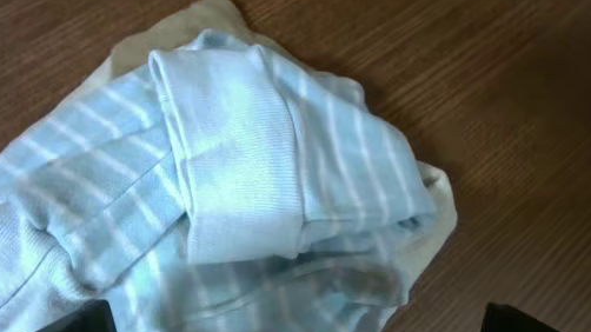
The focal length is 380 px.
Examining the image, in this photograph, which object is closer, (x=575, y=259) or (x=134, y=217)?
(x=134, y=217)

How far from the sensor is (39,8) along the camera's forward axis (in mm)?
186

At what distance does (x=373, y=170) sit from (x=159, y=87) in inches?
3.02

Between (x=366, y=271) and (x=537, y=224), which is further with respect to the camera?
(x=537, y=224)

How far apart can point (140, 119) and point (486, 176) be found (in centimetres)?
14.1

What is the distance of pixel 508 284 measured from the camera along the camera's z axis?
0.491 ft

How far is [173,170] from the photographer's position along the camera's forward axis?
0.400 ft

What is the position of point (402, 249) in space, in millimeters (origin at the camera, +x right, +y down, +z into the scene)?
(39, 31, 138)

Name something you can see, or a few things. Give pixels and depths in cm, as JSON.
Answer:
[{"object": "wooden table", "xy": [546, 112], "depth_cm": 17.4}, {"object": "crumpled pale blue-and-white striped garment", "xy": [277, 194], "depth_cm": 11.9}]

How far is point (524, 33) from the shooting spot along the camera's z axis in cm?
18.7

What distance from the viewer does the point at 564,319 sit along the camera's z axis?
0.146 meters

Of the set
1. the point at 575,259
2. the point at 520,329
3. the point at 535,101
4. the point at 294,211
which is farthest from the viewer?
the point at 535,101

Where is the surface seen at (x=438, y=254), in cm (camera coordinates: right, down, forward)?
(5.9, 3.6, 15.3)

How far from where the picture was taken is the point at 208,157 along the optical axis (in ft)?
0.393

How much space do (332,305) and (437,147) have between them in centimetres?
8.5

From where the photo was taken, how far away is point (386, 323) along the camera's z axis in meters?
0.144

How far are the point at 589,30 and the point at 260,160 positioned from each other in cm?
18.5

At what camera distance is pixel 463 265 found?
15.2 cm
